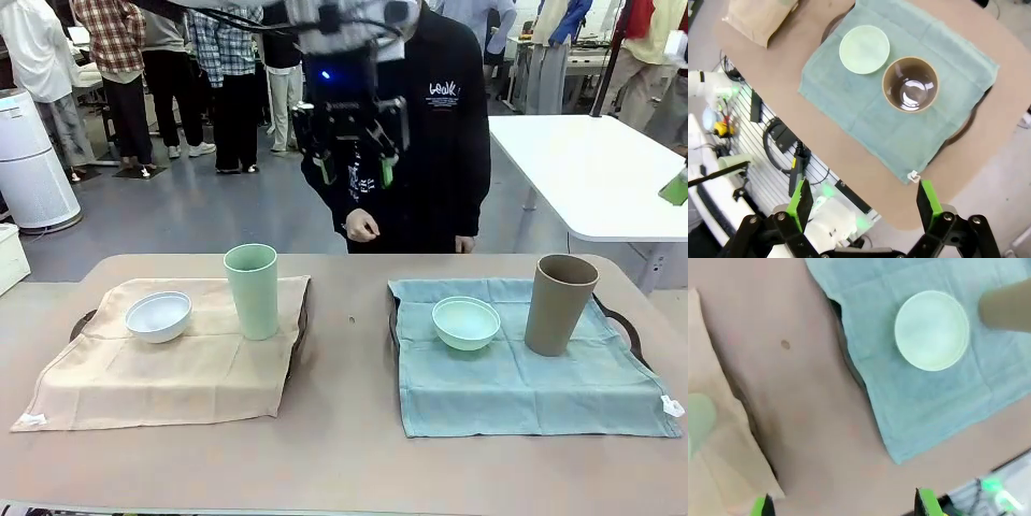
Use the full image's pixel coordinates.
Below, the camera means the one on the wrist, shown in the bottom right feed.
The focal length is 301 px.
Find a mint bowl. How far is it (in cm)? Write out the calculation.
Position in the image: (931, 330)
Edges: (931, 290), (931, 371)
Size in the image = 371 − 290 = 81 px
Physical size ≈ 11.5 cm
Depth = focal length × physical size / size in the image = 301 × 11.5 / 81 = 42.7 cm
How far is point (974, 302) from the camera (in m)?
0.456
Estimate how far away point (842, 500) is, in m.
0.506
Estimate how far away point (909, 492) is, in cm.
52.6
